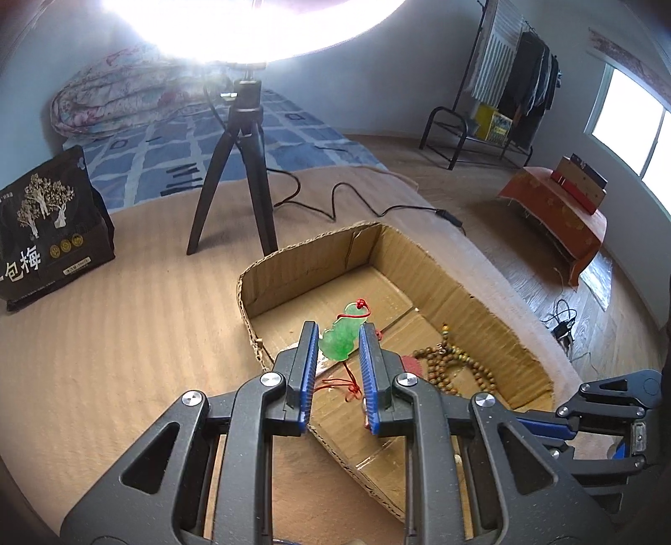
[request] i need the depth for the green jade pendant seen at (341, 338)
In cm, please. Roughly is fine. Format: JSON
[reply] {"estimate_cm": 12}
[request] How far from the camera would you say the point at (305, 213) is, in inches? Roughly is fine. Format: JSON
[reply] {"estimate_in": 14}
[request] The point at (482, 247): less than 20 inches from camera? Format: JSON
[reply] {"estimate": false}
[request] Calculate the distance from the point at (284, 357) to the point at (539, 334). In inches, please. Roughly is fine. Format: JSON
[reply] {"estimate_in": 15}
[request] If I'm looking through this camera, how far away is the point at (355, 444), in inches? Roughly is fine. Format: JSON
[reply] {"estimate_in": 6}
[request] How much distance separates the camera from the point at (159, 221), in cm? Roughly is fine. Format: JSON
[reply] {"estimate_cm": 30}
